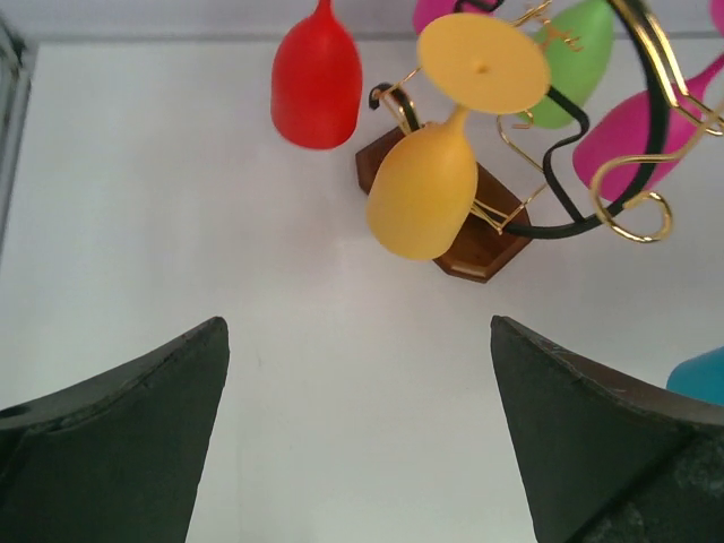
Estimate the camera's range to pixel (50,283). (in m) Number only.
0.434
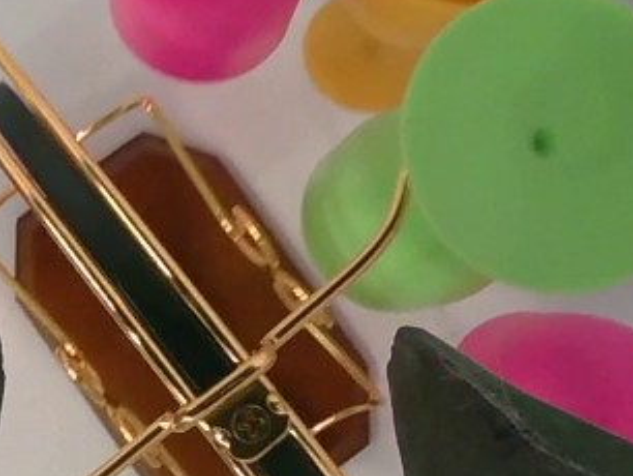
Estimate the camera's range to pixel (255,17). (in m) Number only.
0.296
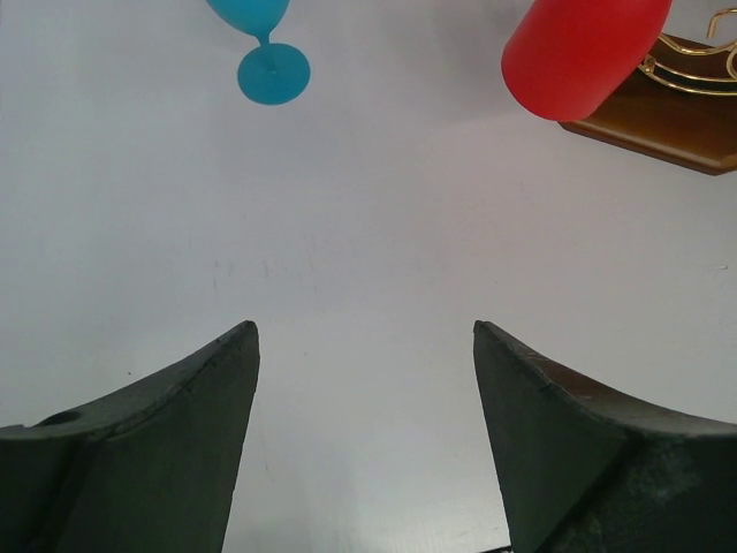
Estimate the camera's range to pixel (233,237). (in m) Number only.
0.416
